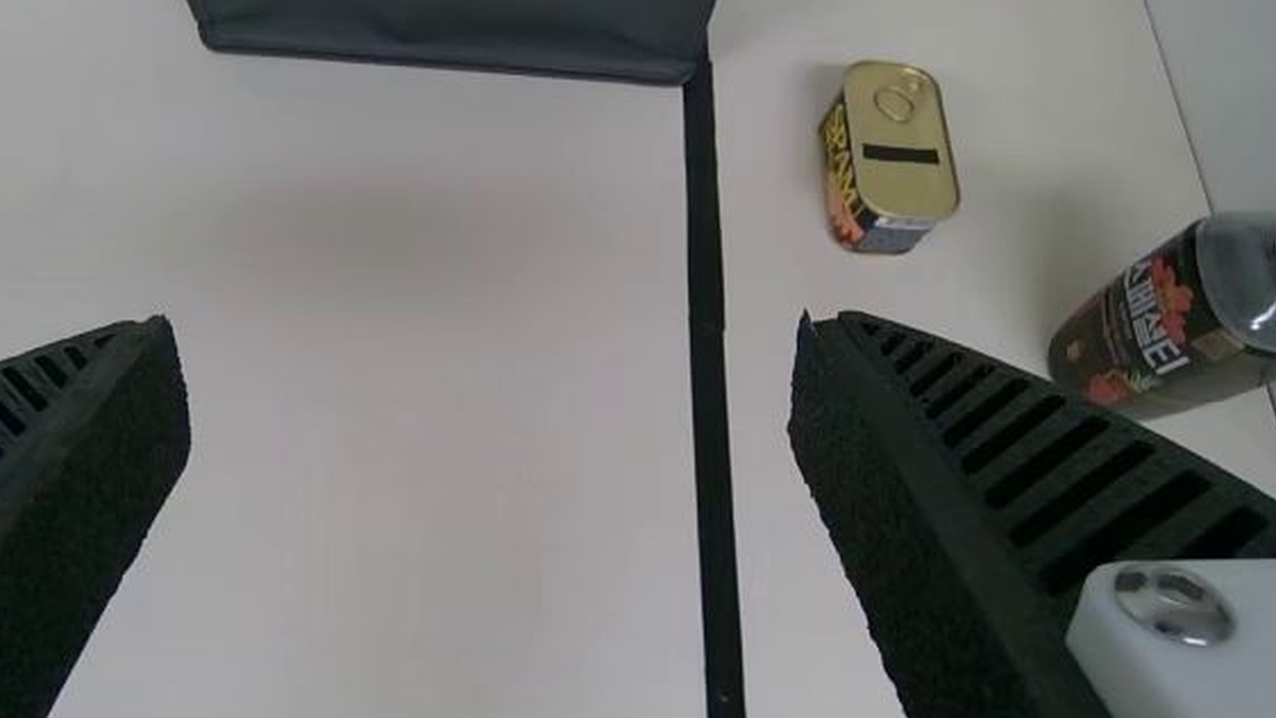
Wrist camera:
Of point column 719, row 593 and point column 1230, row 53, point column 719, row 593 is lower.
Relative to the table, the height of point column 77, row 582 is 33.9 cm.
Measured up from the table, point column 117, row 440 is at 33.6 cm.
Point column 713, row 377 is 0.0 cm above the table.
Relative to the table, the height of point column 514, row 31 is 3.2 cm.
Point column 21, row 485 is 35.0 cm above the table.
